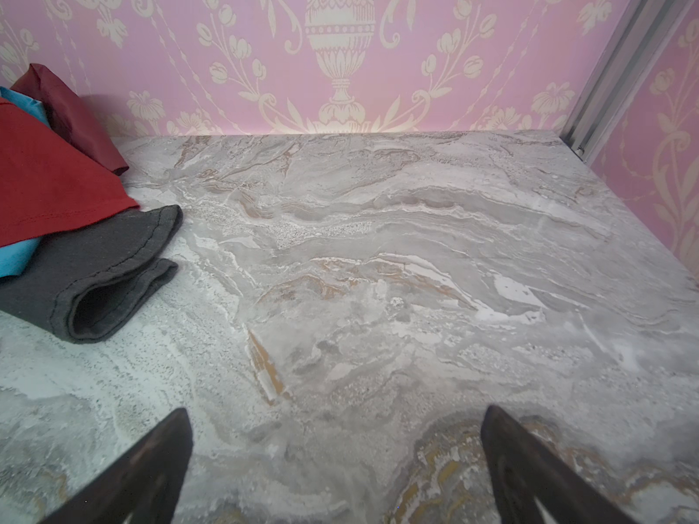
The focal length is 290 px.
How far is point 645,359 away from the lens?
196 mm

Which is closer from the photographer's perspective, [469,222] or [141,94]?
[469,222]

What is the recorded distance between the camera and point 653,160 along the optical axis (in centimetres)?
34.0

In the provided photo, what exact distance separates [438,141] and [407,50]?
4.21 inches

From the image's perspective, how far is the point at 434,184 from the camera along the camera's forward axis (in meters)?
0.317

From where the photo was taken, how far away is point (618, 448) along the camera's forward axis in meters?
0.164

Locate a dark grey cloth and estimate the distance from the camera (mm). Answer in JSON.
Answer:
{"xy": [102, 276], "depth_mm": 198}

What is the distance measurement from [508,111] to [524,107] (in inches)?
0.80

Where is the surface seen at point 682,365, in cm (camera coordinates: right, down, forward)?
(20.4, 6.0, 19.4)

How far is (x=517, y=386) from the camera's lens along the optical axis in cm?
18.4

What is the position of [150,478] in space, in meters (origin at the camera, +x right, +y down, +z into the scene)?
(-0.049, 0.050, 0.071)

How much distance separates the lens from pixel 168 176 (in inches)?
12.88

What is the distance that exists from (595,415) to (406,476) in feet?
0.370

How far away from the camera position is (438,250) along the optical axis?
0.255 m

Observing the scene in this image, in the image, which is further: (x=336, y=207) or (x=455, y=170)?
(x=455, y=170)

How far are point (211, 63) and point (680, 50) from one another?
0.512m

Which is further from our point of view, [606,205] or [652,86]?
[652,86]

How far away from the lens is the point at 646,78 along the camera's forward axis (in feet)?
1.130
